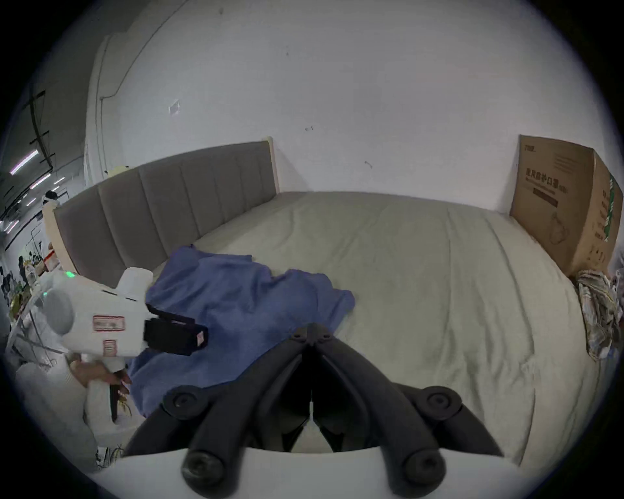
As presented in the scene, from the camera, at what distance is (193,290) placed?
363 mm

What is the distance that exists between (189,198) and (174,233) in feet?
0.480

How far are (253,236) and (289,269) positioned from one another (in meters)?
0.251

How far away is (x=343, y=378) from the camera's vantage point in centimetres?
6.1

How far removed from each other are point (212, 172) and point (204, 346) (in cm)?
69.6

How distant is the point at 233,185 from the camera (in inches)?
31.35

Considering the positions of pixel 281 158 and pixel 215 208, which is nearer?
pixel 215 208

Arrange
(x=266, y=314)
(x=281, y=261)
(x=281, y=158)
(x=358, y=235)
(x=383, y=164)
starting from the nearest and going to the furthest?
(x=266, y=314) → (x=281, y=261) → (x=358, y=235) → (x=383, y=164) → (x=281, y=158)

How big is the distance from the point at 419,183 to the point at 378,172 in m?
0.233

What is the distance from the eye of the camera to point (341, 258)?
0.451 meters

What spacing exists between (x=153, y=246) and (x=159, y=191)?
0.617 ft

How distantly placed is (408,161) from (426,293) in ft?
2.639

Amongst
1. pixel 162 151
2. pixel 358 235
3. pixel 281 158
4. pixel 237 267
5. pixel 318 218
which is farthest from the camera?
pixel 162 151

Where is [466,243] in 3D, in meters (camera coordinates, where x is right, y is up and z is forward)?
(0.485, 0.021, 0.448)

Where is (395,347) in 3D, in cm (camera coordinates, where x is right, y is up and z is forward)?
(12.5, -14.6, 23.4)

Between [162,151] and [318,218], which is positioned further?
[162,151]

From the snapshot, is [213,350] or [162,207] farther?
[162,207]

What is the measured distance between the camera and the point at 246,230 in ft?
2.216

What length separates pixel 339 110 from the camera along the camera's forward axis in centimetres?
80.8

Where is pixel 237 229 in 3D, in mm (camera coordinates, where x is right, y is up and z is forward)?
(-295, 82, 693)

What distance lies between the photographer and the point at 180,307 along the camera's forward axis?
32.3 cm

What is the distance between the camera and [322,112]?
847 mm

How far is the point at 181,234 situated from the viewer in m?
0.586
